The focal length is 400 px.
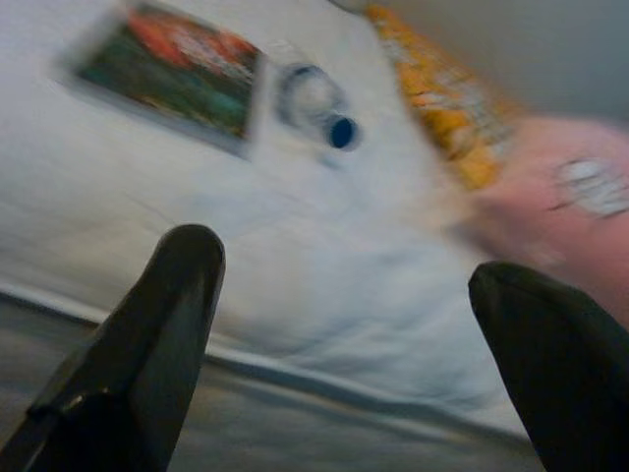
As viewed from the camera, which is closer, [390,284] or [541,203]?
[390,284]

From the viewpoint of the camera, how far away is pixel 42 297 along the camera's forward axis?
0.245 m

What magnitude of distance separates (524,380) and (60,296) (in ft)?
0.856

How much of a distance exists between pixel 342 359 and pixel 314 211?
0.394 feet

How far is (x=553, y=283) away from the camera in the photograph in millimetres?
81

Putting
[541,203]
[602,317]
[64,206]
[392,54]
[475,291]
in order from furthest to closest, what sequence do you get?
[392,54] → [541,203] → [64,206] → [475,291] → [602,317]

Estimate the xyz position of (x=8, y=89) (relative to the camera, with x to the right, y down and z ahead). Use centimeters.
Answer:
(-19.9, -9.3, 25.6)

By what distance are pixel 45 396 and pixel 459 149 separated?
0.626m

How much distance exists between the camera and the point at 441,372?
1.129 feet

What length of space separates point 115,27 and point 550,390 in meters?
0.423

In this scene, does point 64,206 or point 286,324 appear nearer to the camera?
point 64,206

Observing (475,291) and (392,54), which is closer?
(475,291)

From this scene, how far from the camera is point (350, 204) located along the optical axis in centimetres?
36.6

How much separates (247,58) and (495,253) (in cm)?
34.3

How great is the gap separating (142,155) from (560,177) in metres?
0.386

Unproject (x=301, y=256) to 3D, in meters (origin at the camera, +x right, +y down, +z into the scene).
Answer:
(-0.014, 0.016, 0.306)

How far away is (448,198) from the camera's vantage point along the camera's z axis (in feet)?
1.579

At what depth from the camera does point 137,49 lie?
13.68 inches

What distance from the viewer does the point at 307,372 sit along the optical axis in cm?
30.9

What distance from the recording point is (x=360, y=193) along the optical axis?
0.385 m

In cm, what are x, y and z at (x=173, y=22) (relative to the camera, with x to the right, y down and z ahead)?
(-15.2, -22.2, 41.6)

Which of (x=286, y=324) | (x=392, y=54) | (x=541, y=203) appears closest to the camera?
(x=286, y=324)

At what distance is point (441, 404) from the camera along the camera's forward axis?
1.156 feet
